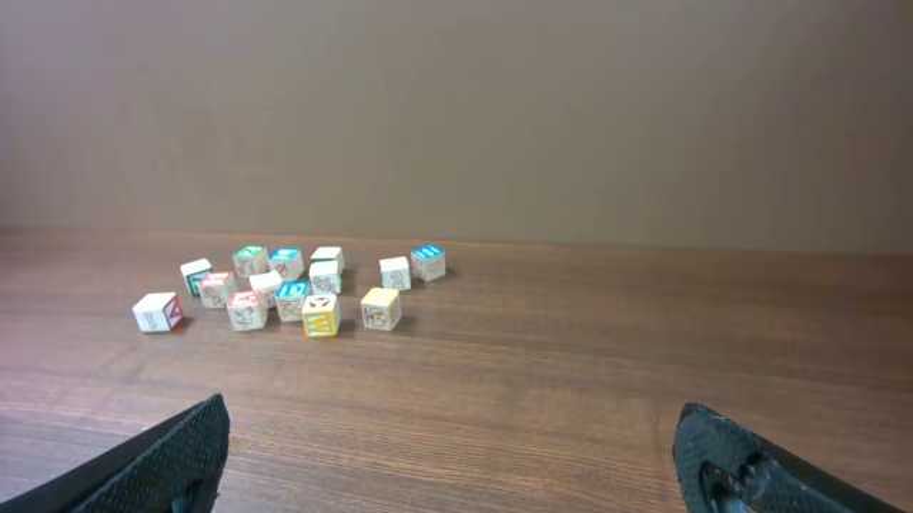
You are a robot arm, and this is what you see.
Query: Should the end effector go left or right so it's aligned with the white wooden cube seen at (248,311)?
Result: left
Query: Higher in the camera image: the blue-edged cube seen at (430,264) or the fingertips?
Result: the blue-edged cube seen at (430,264)
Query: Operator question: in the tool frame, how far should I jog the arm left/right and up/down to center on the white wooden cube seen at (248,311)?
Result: left: 20.6 cm, then down: 17.2 cm
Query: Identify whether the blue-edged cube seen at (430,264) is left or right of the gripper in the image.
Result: left
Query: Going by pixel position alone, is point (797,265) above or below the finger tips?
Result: above
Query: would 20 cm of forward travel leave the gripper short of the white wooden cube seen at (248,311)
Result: yep
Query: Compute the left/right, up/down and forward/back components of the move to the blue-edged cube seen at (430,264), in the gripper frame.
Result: left: 2.8 cm, then down: 16.1 cm, then forward: 41.3 cm
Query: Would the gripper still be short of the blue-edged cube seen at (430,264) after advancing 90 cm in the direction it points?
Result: nope
